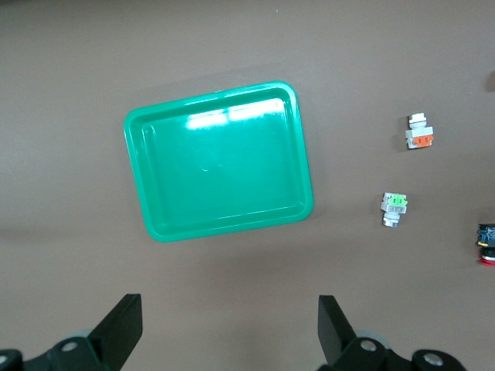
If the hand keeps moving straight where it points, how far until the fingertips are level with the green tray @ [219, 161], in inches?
17in.
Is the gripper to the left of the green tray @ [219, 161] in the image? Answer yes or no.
No.
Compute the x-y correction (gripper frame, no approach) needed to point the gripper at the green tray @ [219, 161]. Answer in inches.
2in left, 3in up.
